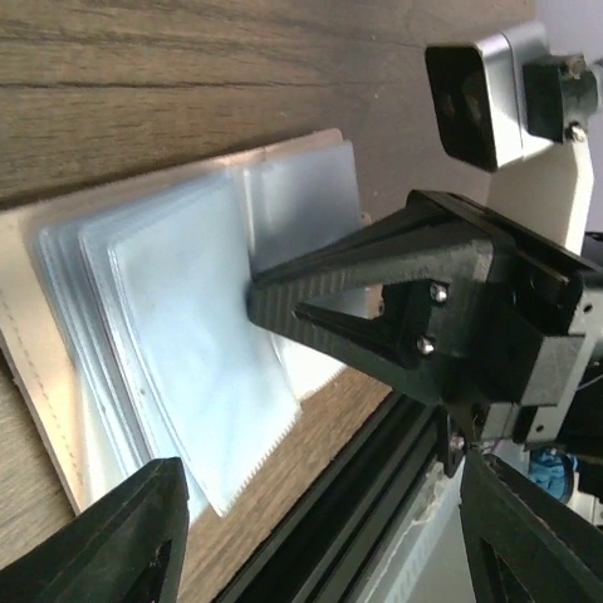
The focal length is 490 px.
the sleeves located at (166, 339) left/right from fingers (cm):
left by 4.5
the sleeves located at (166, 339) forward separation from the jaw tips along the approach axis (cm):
5.1
